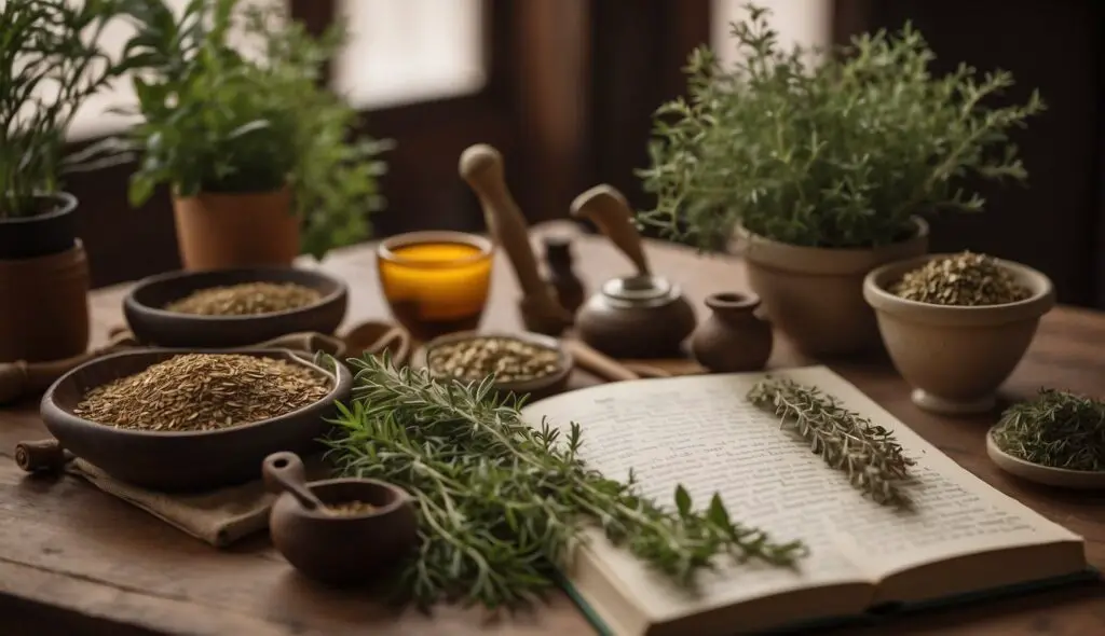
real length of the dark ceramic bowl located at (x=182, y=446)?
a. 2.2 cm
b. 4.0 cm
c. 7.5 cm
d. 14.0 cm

d.

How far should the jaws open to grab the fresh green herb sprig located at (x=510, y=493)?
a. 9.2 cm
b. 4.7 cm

a.

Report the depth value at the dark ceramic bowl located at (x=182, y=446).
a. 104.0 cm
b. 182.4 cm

a.

